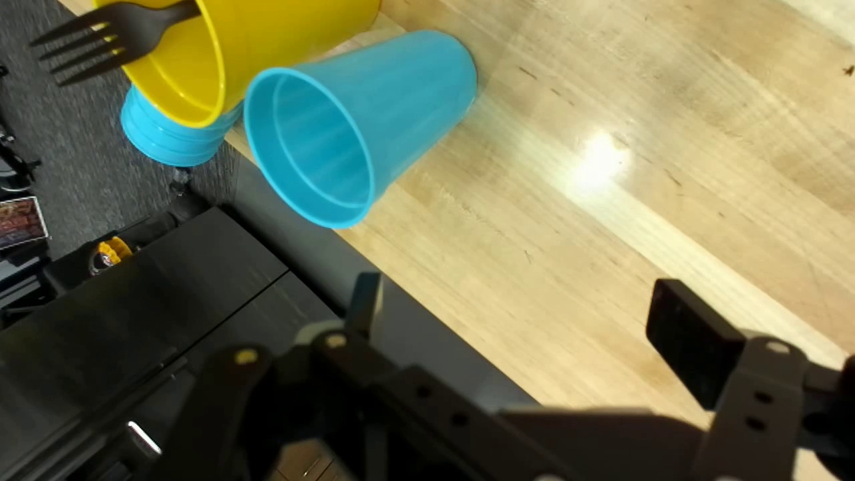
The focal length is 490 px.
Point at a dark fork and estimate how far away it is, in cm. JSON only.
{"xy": [135, 24], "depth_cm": 23.5}
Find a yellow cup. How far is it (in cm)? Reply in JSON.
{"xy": [250, 35], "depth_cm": 21.3}
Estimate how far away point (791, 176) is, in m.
0.223
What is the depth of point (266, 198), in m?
2.330
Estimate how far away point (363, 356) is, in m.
0.108
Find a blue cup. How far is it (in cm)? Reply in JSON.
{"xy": [349, 114], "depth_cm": 18.8}
